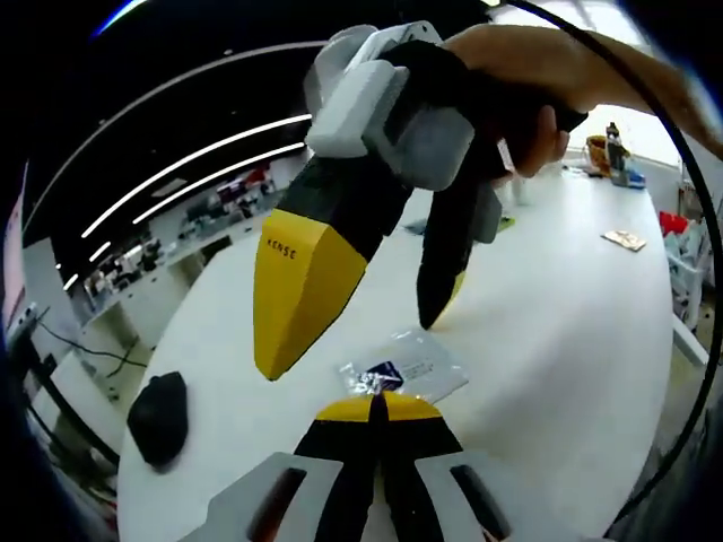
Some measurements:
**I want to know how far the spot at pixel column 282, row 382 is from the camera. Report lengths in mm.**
~145 mm

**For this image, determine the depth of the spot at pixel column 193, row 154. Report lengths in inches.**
~121.8 in

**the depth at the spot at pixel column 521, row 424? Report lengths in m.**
~0.081 m

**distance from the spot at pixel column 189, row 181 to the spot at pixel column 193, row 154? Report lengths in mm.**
~600 mm

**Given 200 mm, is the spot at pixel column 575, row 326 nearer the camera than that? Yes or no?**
Yes

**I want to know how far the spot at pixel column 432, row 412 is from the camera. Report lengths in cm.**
~8.4 cm

